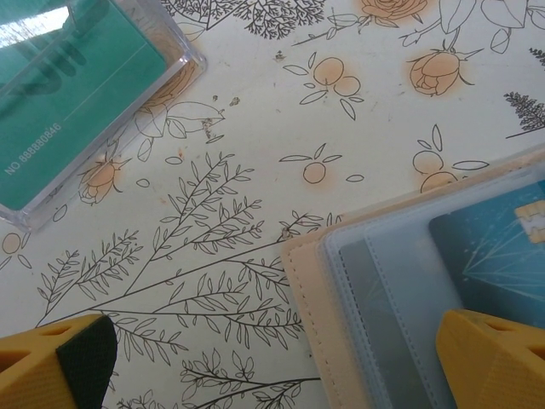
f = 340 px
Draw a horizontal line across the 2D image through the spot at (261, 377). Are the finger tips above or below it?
above
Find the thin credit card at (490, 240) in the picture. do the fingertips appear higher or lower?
lower
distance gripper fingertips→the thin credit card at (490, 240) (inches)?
2.7 inches
